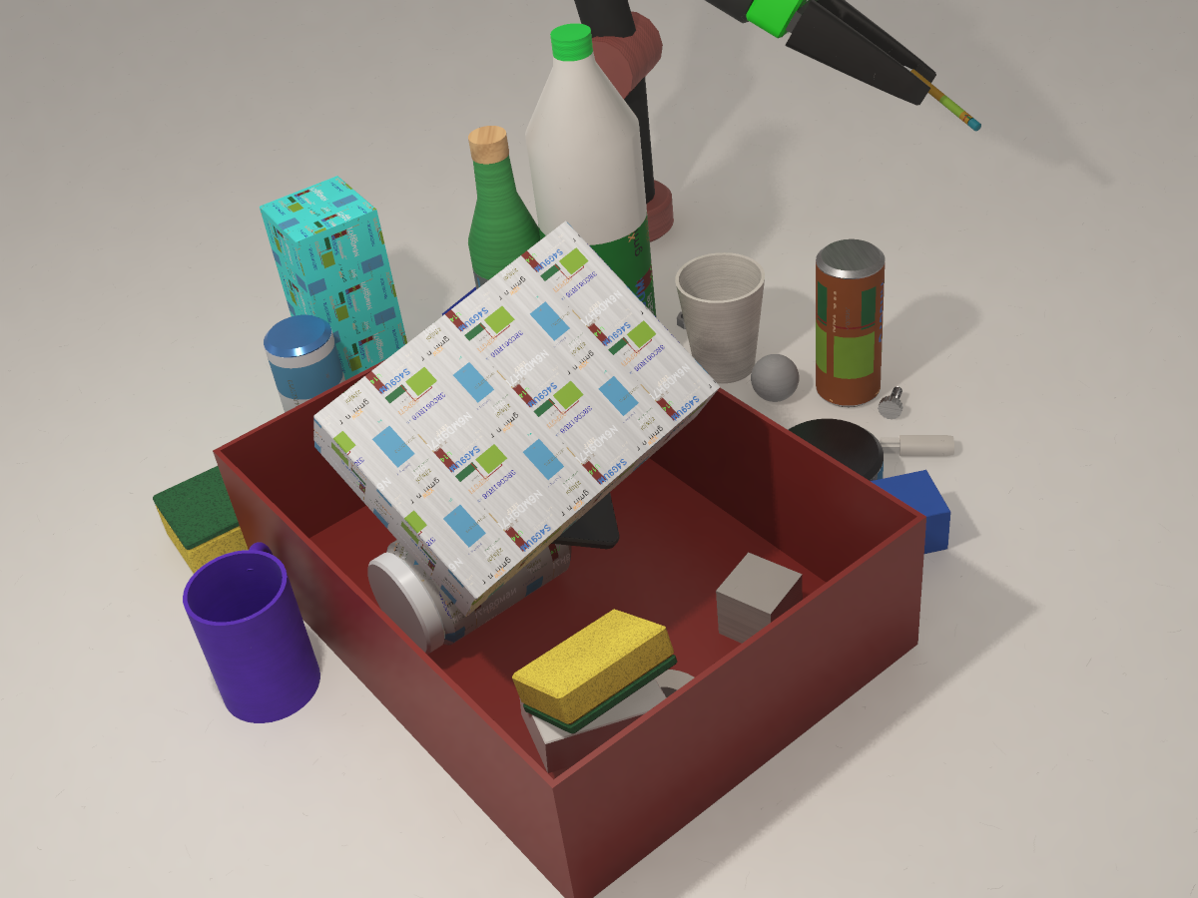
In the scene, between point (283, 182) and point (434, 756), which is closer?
point (434, 756)

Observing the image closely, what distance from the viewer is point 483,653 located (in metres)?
1.004

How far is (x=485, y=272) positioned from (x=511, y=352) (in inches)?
10.34

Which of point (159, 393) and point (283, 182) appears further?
point (283, 182)

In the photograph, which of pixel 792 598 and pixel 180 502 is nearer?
pixel 792 598

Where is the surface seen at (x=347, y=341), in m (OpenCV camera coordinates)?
(-0.205, -0.088, 1.166)

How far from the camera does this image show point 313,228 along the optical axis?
3.617ft

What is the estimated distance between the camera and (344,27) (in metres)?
1.866

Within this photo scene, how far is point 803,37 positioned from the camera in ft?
3.780

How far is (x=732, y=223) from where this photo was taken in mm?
1408

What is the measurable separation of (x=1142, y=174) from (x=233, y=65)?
3.614ft

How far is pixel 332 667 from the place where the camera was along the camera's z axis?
1012 mm

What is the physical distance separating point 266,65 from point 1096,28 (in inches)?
39.70

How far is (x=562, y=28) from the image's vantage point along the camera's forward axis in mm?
1052

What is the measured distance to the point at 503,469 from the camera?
889 millimetres

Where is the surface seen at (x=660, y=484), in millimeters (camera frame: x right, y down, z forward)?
(48, 28, 1120)

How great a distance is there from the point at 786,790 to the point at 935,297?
21.72 inches
